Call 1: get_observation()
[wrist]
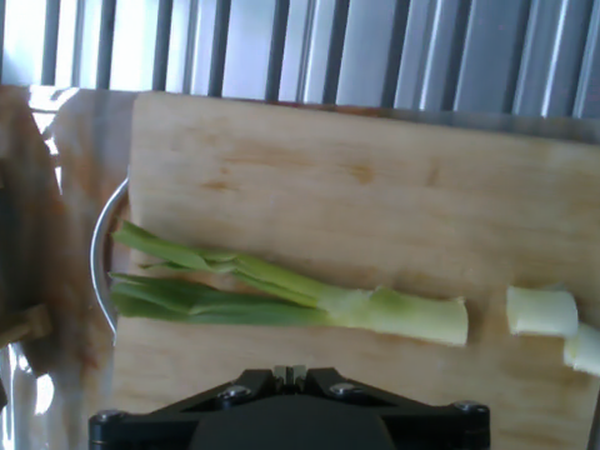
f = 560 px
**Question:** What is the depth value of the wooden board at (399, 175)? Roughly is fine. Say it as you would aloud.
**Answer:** Thirty-seven centimetres

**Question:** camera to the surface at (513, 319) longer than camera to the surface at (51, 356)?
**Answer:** No

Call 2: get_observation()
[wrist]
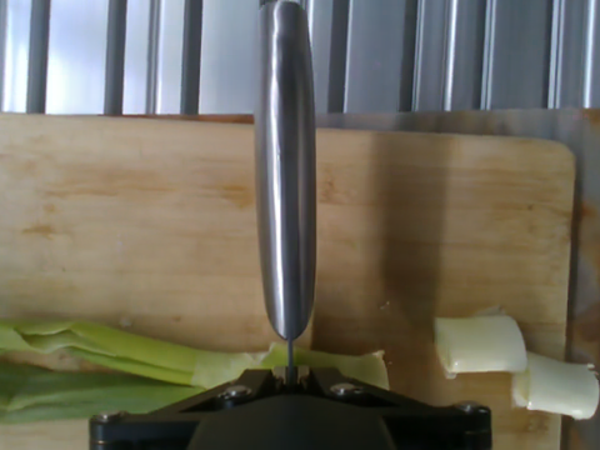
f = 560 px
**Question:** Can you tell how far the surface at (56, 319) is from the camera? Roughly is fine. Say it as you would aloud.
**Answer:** Twenty-eight centimetres

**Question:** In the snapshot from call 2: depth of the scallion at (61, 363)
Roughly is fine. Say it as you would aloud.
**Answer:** Twenty-eight centimetres

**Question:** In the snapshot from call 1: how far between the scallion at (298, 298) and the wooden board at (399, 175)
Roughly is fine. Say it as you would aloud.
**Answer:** Eleven centimetres

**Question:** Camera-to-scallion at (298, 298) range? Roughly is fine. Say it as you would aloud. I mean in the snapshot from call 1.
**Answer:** Thirty-eight centimetres

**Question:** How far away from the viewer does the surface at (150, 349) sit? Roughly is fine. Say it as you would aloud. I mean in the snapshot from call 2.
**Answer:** Twenty-eight centimetres

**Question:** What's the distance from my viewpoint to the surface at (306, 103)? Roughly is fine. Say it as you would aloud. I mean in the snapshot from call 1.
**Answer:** Thirty-nine centimetres

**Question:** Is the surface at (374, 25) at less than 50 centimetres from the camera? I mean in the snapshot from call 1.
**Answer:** Yes

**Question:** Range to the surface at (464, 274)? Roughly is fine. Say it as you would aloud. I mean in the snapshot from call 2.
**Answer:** Thirty centimetres

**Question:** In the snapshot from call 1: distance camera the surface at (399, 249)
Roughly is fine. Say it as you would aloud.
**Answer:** Thirty-eight centimetres

